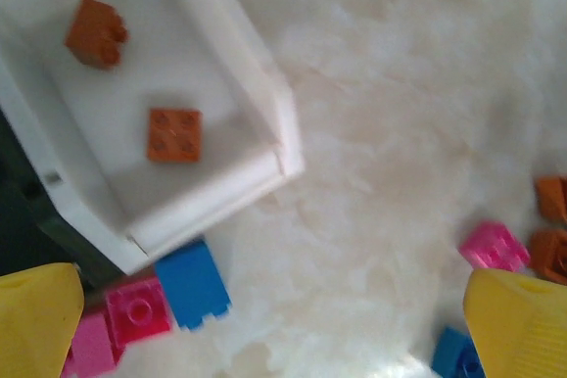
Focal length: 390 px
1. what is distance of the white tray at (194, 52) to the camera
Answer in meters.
0.264 meters
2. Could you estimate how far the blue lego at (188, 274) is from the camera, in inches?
8.6 inches
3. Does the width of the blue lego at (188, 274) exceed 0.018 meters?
yes
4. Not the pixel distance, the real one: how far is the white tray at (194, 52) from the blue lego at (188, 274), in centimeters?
14.5 centimeters
